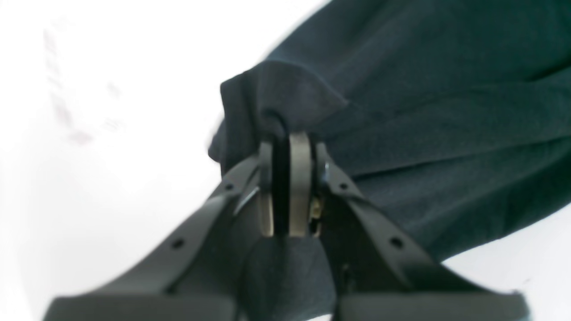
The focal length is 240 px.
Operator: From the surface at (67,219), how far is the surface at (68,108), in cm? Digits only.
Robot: 13.5
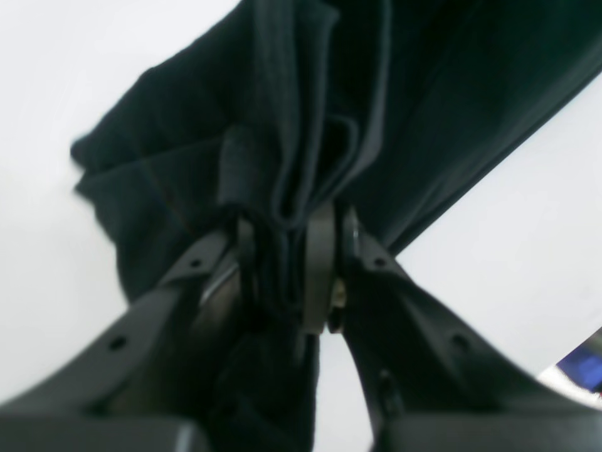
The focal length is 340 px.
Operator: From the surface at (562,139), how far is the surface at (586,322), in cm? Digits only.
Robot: 11.6
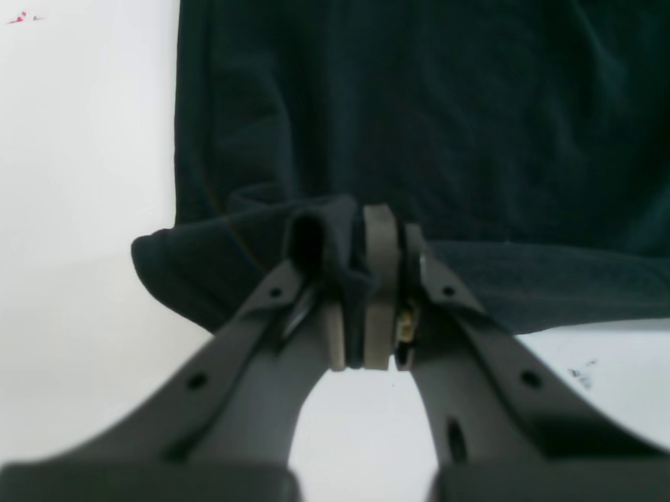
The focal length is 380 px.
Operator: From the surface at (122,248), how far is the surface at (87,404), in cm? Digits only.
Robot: 8.7
